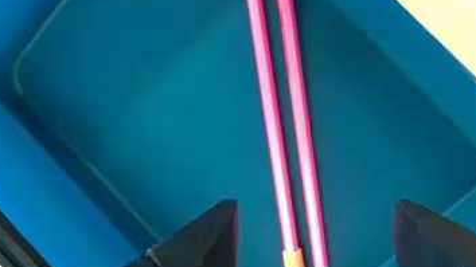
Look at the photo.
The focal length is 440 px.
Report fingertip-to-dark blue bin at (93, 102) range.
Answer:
Approximately 19.8 centimetres.
